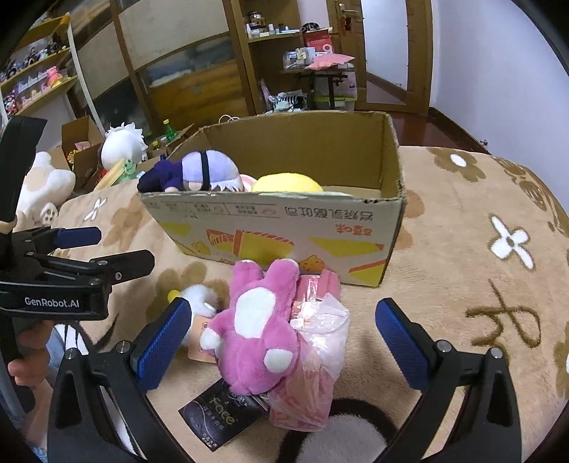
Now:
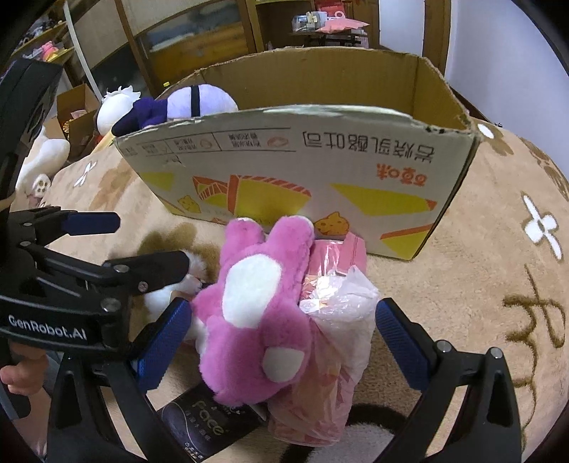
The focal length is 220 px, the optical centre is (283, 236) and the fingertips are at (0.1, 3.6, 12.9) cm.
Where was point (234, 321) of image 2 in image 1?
[243, 334]
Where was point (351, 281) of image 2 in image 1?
[326, 304]
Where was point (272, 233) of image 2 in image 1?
[268, 272]
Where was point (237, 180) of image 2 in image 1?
[241, 233]
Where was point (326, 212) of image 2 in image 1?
[307, 255]
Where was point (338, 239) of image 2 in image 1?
[317, 274]
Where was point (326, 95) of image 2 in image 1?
[311, 150]
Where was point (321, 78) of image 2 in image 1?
[305, 137]
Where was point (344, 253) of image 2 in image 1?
[321, 284]
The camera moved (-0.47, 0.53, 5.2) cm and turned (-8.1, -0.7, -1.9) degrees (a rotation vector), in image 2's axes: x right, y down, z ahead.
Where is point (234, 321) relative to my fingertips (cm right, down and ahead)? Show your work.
Same point in image 1: (243, 334)
Lens distortion: too large to triangulate
Depth by eye ≈ 10.2 cm
Right of the camera ≈ -2.5 cm
Down from the camera ≈ 4.3 cm
From the fingertips = (right, down, depth) - fingertips = (-2.5, 4.3, 10.2) - (0.1, 3.6, 12.9) = (-2.6, 0.7, -2.7) cm
Between the fingers? maybe
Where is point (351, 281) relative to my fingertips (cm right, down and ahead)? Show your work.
Same point in image 1: (326, 304)
Lens distortion: small
With the camera's turn undone = (326, 304) rotated by (8.1, 0.7, 1.9) degrees = (326, 273)
Parallax in x = 326 - 351 = -25 px
Pixels from centre = 326 - 283 = 43 px
Depth = (focal length * move right - pixels from centre * move ahead) / parallax = (220 * (-0.47) - 43 * 5.2) / (-25) = (-103.4 - 223.6) / (-25) = -327 / (-25) = 13.1 cm
Right of the camera ≈ 4.3 cm
Down from the camera ≈ 2.8 cm
From the fingertips = (right, down, depth) - fingertips = (4.3, 2.8, 13.1) - (0.1, 3.6, 12.9) = (4.2, -0.8, 0.2) cm
Between the fingers? maybe
